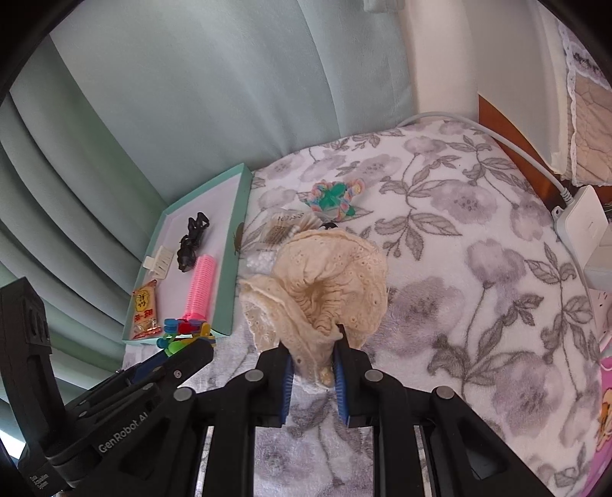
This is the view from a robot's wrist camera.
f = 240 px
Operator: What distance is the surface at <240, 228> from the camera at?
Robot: 0.310 m
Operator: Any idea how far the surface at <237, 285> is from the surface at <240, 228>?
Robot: 0.086 m
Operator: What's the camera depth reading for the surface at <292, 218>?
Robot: 0.246 m
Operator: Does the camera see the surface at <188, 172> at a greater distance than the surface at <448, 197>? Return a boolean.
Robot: true
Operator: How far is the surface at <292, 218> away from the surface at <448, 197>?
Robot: 0.172 m
